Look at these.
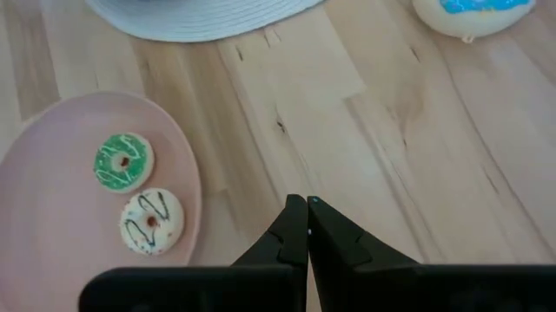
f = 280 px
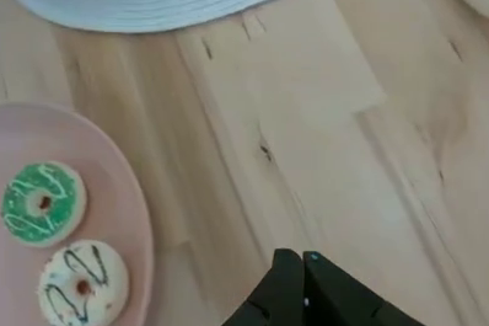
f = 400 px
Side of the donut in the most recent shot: left.
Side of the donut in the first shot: left.
